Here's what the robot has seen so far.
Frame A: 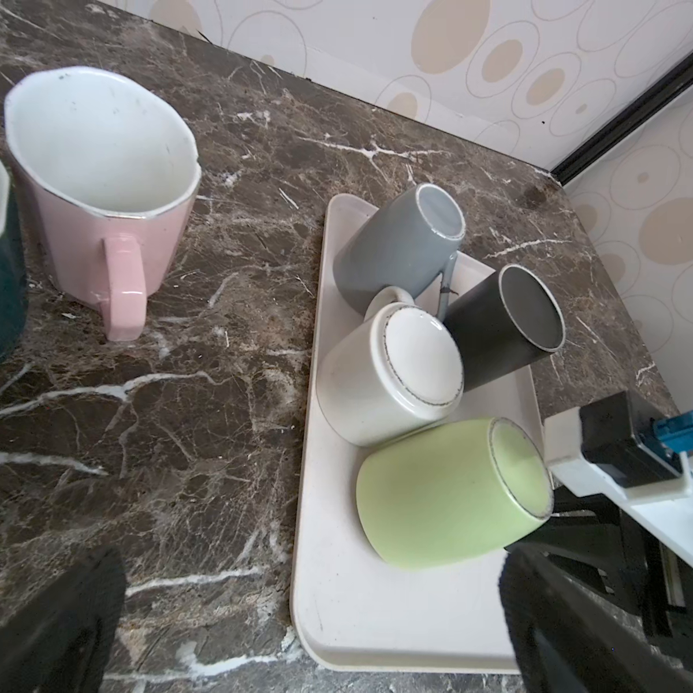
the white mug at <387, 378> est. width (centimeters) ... 10.8
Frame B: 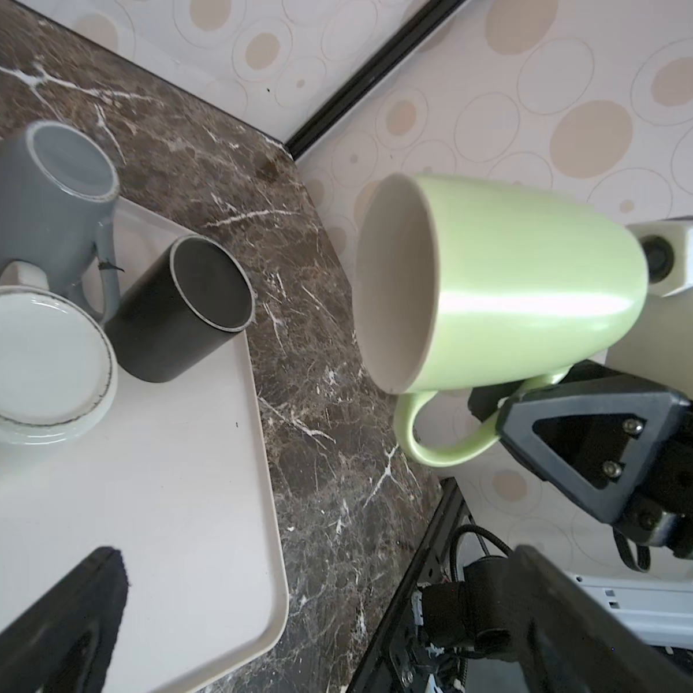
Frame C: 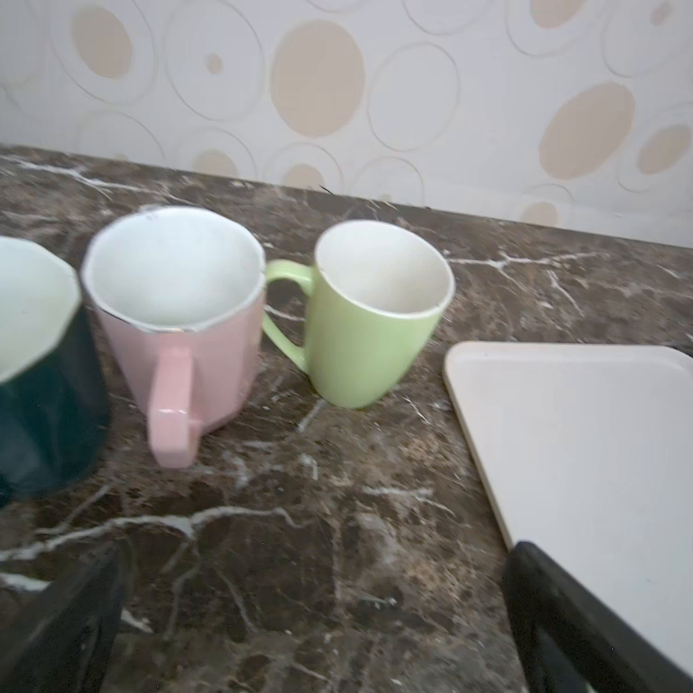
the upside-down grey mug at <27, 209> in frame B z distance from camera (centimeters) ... 22.2
